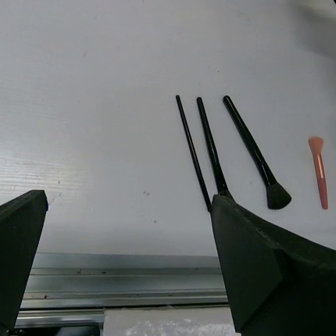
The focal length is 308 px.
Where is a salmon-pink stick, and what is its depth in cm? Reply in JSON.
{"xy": [317, 172], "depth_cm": 49.0}
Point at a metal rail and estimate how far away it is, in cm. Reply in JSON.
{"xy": [123, 276], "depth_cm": 41.3}
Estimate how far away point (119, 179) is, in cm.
41.6
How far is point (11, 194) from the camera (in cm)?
38.2
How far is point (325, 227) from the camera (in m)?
0.482
